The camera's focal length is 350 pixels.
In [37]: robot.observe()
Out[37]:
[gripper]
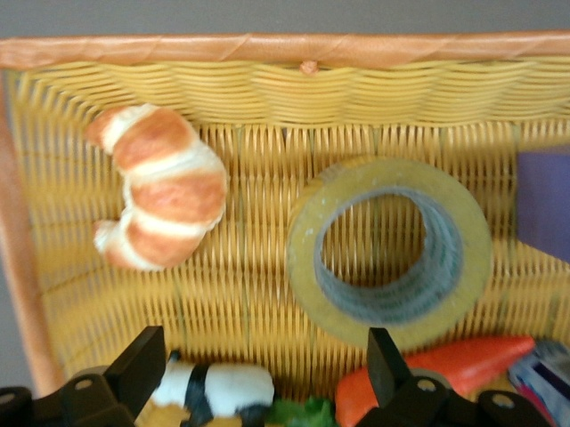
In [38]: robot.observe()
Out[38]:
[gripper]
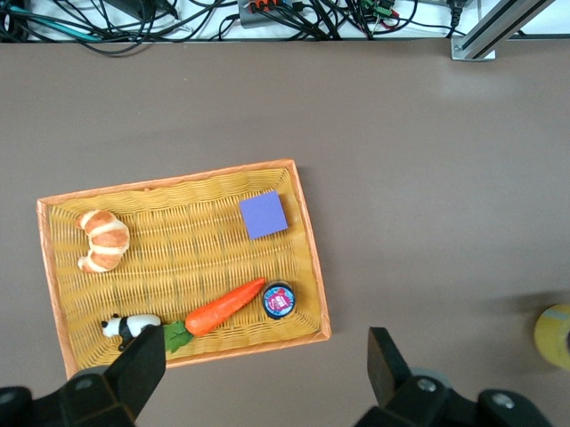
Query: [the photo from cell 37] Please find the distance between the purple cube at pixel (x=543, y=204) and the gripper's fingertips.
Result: 7.1 inches
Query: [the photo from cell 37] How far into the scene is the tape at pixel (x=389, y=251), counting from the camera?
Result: 9.4 inches
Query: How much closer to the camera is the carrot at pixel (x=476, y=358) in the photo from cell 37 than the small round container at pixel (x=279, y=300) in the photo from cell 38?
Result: 10.3 inches
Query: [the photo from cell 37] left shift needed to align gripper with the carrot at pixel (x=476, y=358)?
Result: No
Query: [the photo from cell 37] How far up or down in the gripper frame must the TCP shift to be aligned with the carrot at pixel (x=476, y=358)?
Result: Down: 1.5 inches
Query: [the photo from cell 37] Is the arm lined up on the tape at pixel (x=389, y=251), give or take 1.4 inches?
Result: No
